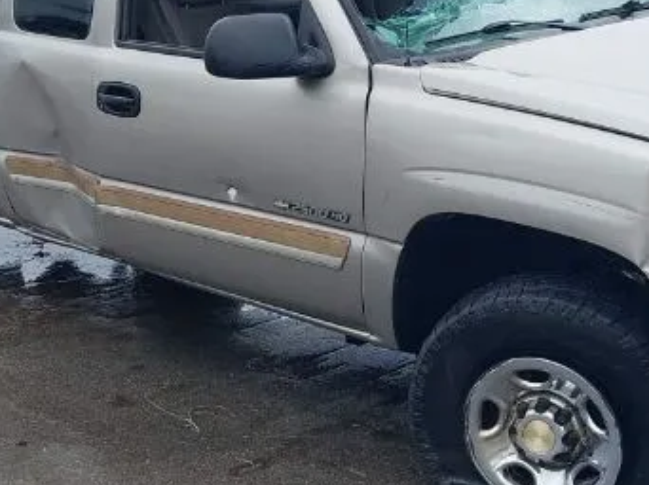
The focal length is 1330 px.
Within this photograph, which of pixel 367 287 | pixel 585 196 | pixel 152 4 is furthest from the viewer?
pixel 152 4

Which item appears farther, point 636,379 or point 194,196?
point 194,196

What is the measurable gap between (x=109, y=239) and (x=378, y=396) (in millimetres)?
1141

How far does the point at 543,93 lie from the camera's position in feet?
11.6

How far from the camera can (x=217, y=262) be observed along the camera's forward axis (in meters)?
4.49

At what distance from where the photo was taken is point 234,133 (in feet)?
14.0

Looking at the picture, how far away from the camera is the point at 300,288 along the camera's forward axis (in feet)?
13.9

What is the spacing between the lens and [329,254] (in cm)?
409

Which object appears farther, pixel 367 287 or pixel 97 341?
pixel 97 341

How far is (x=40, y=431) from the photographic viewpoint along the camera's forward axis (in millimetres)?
4587

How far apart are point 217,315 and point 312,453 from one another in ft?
5.32

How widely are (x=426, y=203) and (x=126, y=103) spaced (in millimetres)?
1358

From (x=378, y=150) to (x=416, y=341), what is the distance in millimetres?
643

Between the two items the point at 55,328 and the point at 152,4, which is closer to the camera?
the point at 152,4

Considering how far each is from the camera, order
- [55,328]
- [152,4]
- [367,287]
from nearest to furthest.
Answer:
[367,287] < [152,4] < [55,328]

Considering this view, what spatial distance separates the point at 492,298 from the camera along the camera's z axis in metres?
3.67

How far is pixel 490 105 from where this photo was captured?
142 inches

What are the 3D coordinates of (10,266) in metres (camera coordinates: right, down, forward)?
(-1.61, 0.12, 6.86)

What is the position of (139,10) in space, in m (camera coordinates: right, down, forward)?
(-0.66, -0.83, 4.74)

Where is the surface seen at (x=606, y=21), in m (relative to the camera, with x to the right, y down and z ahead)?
(0.94, -0.74, 4.40)

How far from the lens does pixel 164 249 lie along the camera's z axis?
15.3 ft

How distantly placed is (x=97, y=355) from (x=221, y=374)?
57cm

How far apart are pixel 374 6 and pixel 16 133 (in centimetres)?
170
